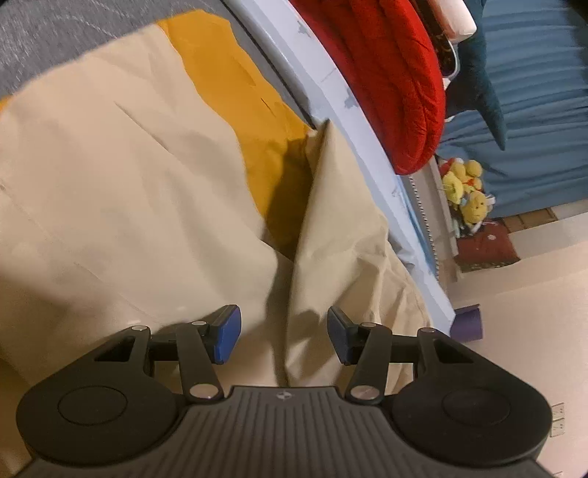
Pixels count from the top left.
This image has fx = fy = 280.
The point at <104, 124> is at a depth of 11.0 cm.
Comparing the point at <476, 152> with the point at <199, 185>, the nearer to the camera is the point at <199, 185>.
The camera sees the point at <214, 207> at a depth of 16.0 cm.
